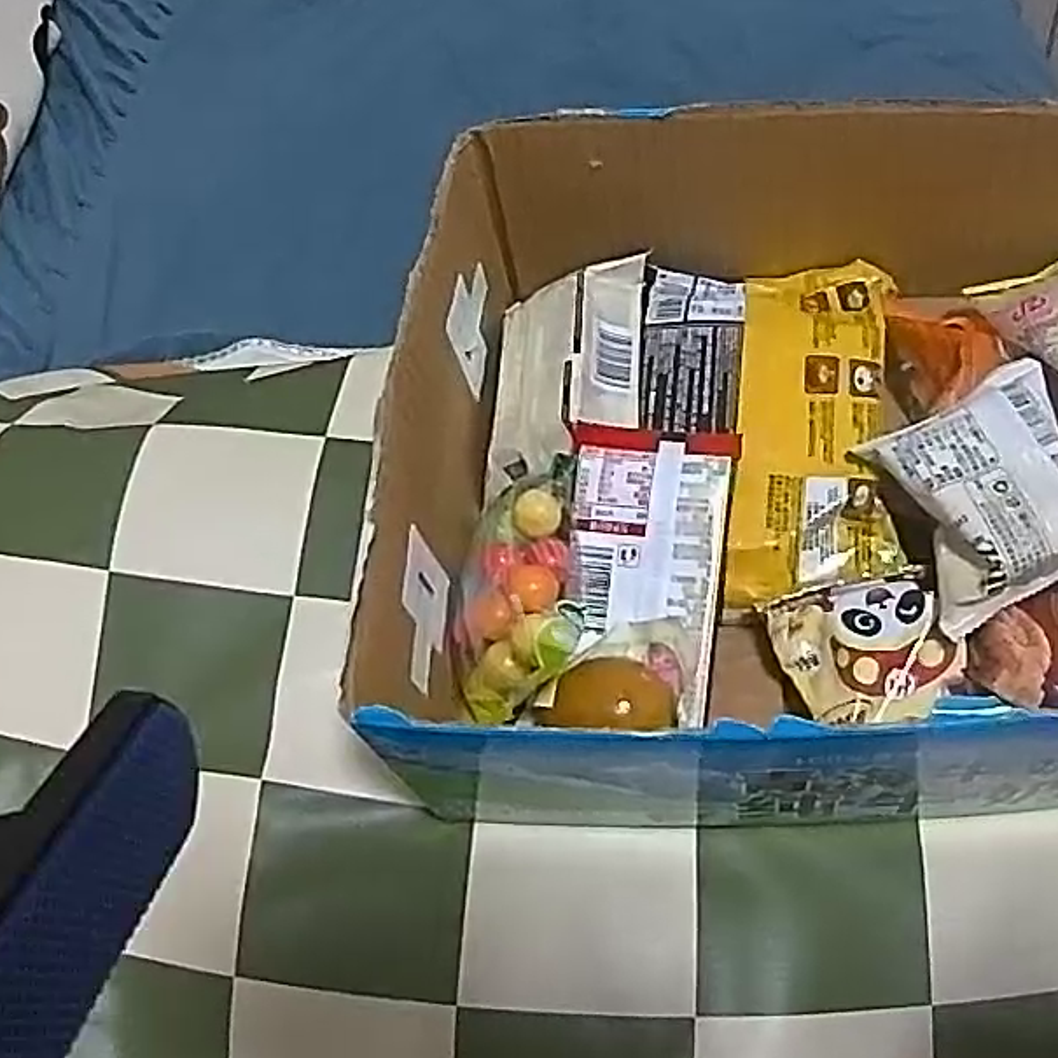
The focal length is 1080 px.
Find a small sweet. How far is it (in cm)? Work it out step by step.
Position in the image: (609, 691)
Endpoints: (555, 692), (674, 692)
Size in the image = 674 − 555 = 119 px
True size ≈ 3.9 cm
Depth = focal length × true size / size in the image = 1080 × 3.9 / 119 = 35.4 cm
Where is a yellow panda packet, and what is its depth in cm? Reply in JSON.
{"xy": [814, 336], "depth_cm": 42.7}
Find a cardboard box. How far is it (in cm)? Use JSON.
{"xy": [950, 194], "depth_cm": 43.9}
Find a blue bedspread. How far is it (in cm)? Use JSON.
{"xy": [259, 91], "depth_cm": 120.1}
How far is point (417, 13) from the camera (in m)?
1.285
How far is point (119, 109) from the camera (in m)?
1.195
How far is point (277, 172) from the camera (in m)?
1.113
